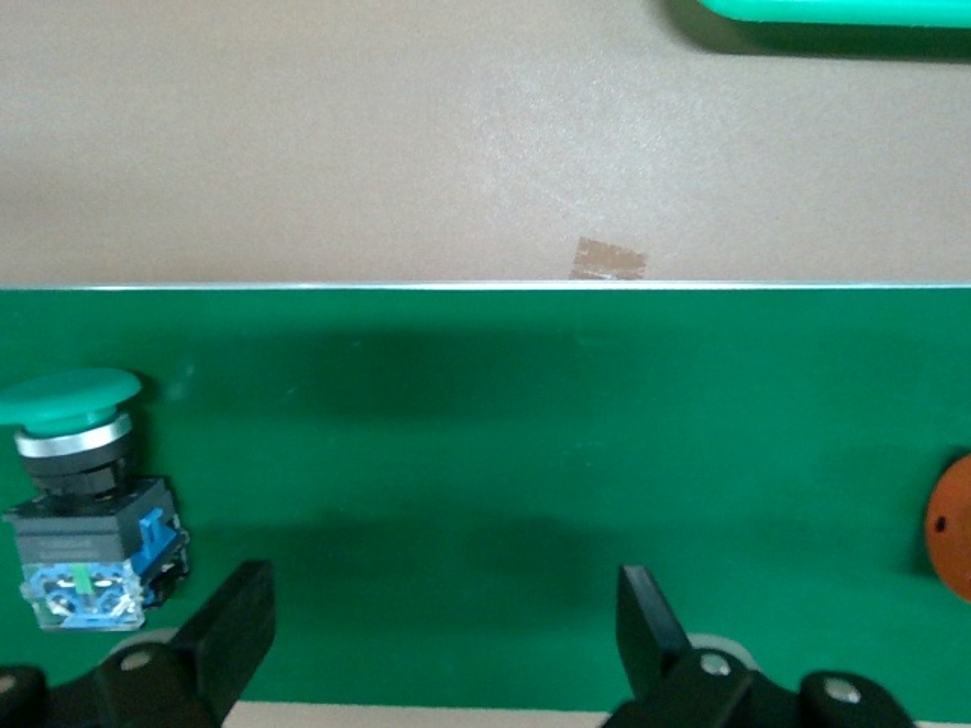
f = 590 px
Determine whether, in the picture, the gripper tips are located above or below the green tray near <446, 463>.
below
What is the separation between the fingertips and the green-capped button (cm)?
12.2 centimeters
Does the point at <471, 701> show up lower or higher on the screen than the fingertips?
lower
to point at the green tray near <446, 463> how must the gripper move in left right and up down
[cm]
0.3 centimeters to the left, then 2.5 centimeters up
